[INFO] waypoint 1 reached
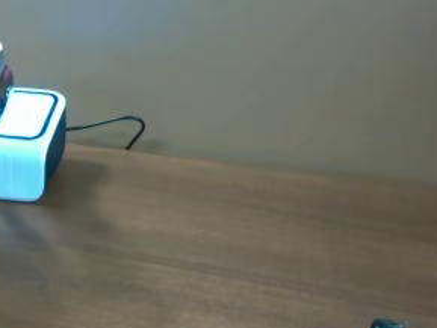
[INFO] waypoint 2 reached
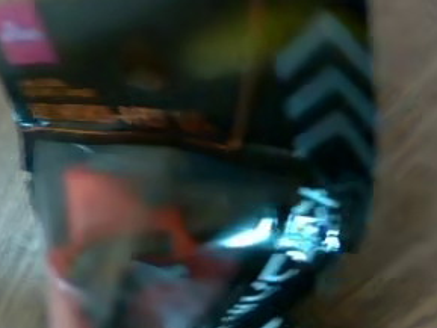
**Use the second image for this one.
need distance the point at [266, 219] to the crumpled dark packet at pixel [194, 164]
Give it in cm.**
Approx. 1.5 cm.

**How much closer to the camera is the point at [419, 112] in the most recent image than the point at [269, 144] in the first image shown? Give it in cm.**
56.8 cm.

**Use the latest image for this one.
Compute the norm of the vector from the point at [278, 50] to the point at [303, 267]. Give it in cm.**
Approx. 3.6 cm.

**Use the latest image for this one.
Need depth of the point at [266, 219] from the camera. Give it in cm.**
Approx. 8.5 cm.

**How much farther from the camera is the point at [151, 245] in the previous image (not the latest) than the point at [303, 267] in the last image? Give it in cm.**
37.0 cm.

